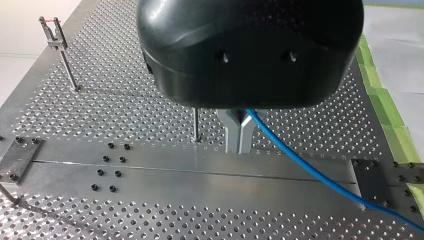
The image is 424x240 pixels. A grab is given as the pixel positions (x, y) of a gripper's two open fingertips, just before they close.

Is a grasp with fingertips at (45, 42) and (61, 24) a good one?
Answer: Yes

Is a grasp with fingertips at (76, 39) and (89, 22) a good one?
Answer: No

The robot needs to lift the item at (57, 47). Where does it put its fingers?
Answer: [[33, 32], [74, 34]]

